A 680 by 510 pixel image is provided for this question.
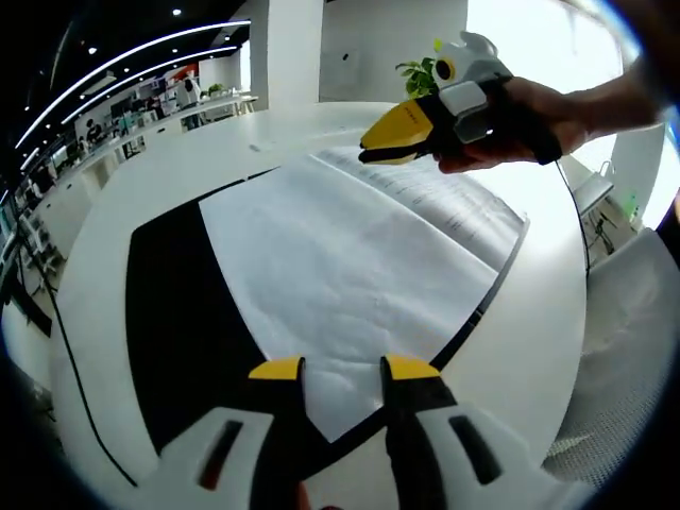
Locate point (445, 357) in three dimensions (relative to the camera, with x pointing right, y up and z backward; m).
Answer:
(0.068, -0.068, -0.126)

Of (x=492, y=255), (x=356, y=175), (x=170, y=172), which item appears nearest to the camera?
(x=492, y=255)

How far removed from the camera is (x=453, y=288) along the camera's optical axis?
0.524ft

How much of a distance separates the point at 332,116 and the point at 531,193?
62.5cm

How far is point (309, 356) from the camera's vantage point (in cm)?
12.4

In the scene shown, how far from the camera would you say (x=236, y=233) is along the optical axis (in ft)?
0.660

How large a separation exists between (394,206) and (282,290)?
14.5cm

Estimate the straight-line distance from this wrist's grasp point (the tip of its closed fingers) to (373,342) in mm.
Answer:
22

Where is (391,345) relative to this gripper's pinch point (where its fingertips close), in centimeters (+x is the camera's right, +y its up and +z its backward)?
(2.7, 0.2, -1.4)

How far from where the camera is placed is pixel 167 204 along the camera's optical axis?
24.6 cm

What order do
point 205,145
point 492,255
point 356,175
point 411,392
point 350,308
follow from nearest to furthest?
point 411,392 < point 350,308 < point 492,255 < point 356,175 < point 205,145

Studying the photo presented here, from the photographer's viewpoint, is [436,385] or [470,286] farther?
[470,286]

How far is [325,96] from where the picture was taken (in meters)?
2.942

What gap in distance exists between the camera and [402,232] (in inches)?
7.98

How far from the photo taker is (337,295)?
155 millimetres

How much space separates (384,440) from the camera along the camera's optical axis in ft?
0.296

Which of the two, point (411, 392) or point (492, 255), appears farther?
point (492, 255)

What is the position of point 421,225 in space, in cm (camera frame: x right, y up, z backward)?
(7.7, 2.9, -21.0)

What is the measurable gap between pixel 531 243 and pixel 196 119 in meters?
4.583

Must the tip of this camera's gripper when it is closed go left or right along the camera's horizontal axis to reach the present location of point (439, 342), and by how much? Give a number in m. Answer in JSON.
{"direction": "right", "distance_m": 0.060}

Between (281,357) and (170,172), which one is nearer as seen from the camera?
(281,357)

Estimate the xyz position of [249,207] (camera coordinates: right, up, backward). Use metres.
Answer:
(-0.105, 0.053, -0.232)

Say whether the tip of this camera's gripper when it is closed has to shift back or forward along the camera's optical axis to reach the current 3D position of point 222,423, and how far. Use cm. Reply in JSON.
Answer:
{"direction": "back", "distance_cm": 6.6}

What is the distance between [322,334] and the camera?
135mm

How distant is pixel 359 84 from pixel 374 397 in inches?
133.97

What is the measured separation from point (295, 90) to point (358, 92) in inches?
35.57
